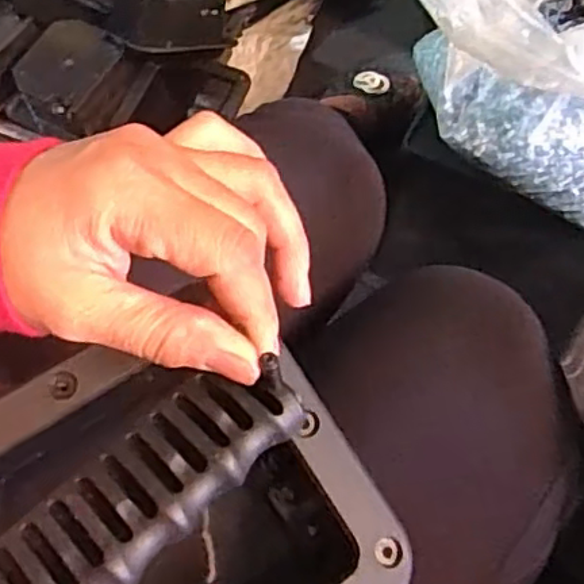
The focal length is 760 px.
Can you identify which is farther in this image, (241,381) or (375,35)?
(375,35)

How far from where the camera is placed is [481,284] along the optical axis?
16.07 inches

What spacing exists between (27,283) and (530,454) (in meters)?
0.24

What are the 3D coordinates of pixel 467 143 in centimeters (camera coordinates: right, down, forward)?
(12.9, -10.9, 55.3)

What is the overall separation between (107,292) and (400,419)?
17.0 cm

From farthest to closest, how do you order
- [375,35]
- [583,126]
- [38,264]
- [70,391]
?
[375,35] → [583,126] → [70,391] → [38,264]

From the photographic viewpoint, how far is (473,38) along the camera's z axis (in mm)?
503

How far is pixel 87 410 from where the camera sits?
0.893ft

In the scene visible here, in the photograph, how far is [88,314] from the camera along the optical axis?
239mm

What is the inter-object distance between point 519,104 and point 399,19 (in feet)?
1.73

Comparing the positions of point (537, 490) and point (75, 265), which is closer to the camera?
point (75, 265)

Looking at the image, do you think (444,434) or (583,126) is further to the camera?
(583,126)

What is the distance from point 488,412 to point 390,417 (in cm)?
4.8

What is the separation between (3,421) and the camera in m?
0.27

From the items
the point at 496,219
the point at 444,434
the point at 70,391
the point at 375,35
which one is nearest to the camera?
the point at 70,391

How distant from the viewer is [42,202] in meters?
0.23

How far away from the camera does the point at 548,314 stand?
700 millimetres

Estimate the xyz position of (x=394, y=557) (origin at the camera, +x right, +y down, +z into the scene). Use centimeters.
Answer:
(3.6, 9.3, 27.6)

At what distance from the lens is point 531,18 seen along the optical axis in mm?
490

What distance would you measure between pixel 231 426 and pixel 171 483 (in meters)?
0.03

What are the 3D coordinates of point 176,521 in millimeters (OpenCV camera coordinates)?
(-35, 69, 237)

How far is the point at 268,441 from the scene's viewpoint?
9.96 inches
